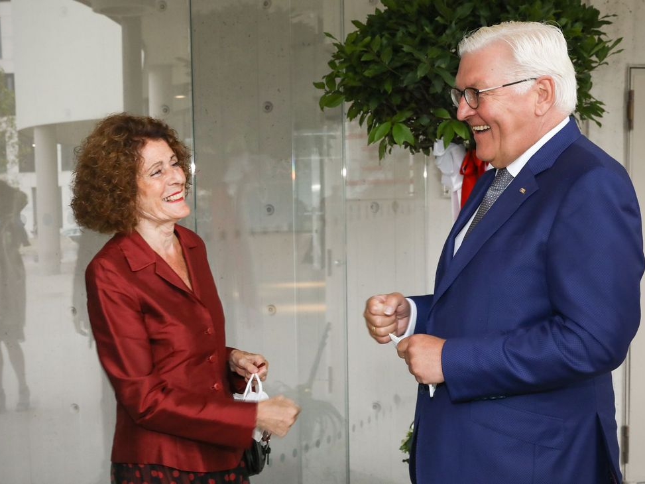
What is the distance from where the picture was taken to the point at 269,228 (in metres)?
3.49

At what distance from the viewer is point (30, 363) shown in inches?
134

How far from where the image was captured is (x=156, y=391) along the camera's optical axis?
1759 millimetres

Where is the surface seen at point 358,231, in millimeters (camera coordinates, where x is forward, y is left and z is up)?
(3638, -193, 54)

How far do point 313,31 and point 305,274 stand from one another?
1.22 meters

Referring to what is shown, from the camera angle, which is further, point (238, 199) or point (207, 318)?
point (238, 199)

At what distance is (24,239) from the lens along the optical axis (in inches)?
134

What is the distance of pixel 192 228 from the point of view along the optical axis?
3250mm

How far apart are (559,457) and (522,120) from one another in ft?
2.43

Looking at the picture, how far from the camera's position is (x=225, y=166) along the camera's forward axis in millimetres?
3448

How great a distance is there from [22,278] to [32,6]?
131 cm

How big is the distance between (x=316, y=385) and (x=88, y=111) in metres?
1.76

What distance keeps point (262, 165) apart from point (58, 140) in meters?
1.00

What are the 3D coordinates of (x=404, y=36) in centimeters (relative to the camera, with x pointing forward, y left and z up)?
(227, -27, 68)

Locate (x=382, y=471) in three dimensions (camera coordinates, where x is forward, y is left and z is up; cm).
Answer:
(366, -32, -122)

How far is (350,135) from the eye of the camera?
11.9ft

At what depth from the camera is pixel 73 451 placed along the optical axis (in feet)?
11.2

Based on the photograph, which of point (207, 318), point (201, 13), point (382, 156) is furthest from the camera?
point (201, 13)

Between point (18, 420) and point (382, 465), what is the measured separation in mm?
1865

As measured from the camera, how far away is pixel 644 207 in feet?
12.6

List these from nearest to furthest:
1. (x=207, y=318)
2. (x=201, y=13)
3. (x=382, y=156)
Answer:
1. (x=207, y=318)
2. (x=382, y=156)
3. (x=201, y=13)

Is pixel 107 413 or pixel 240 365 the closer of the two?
pixel 240 365
